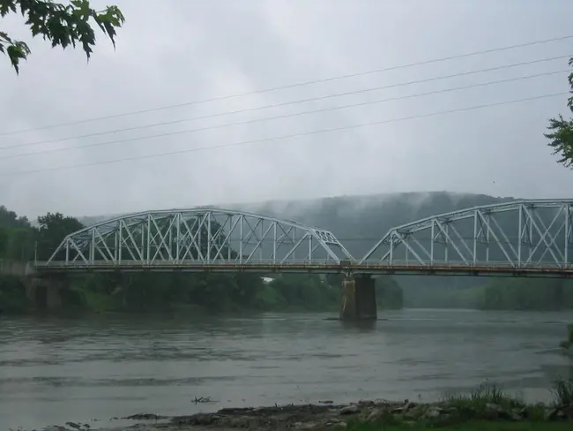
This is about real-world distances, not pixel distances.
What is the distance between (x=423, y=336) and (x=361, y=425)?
56.4m

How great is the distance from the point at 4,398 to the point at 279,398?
8.83 metres

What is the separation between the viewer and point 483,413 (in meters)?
16.4

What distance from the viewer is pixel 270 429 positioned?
56.1ft

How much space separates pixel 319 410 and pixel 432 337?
47471 mm

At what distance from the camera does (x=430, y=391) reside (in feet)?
92.3

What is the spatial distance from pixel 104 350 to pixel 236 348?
853 centimetres

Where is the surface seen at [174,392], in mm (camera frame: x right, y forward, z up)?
(-3930, 27172, -6180)

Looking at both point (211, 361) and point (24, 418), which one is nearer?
point (24, 418)

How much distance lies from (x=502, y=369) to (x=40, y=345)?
29.0 metres

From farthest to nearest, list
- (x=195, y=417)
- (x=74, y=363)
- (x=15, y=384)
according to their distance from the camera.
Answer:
(x=74, y=363), (x=15, y=384), (x=195, y=417)

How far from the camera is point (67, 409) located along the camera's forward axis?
22.9 meters

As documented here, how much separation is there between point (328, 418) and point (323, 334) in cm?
5225

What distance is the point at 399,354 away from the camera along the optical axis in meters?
47.6

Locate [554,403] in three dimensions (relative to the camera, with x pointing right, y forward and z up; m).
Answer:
(6.34, 18.34, -4.42)

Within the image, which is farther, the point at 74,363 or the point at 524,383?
the point at 74,363

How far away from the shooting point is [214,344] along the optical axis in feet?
179

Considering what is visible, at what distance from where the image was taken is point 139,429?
18250 millimetres

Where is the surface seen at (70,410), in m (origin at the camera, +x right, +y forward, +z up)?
(-6.30, 22.72, -5.68)

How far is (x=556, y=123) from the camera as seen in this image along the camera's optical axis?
118ft

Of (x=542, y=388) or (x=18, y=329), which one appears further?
(x=18, y=329)

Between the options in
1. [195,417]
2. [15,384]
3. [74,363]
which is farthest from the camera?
[74,363]

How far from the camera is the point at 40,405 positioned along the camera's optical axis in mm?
23547
